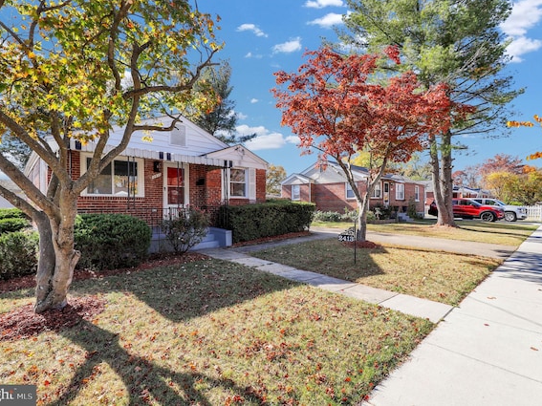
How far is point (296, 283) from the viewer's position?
19.0 ft

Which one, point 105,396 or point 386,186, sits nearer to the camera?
point 105,396

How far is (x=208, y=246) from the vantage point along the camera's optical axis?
9675mm

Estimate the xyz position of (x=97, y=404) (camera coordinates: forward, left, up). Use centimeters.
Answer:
(243, 143, -167)

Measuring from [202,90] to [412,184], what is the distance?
89.2ft

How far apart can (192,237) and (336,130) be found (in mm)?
5735

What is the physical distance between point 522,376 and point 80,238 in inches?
292

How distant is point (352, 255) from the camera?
27.4 feet

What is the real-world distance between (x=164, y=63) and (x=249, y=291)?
14.5 ft

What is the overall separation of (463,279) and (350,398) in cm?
495

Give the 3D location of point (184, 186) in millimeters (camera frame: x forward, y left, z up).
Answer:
(11817, 3516, 656)

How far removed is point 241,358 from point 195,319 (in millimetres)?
1213

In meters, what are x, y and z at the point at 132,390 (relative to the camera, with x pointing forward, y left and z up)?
(2.59, 1.23, -1.66)

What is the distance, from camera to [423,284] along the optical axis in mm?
5755

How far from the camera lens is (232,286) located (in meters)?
5.56

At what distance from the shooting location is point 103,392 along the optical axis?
2577 mm

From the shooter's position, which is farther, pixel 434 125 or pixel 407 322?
pixel 434 125

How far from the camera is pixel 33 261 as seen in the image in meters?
6.24

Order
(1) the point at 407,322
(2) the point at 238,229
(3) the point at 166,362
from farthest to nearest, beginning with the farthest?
(2) the point at 238,229
(1) the point at 407,322
(3) the point at 166,362

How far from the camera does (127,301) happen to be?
15.7ft

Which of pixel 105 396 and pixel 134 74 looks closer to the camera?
pixel 105 396

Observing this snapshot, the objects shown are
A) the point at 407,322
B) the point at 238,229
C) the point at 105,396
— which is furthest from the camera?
the point at 238,229

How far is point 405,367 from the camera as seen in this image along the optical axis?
296 cm
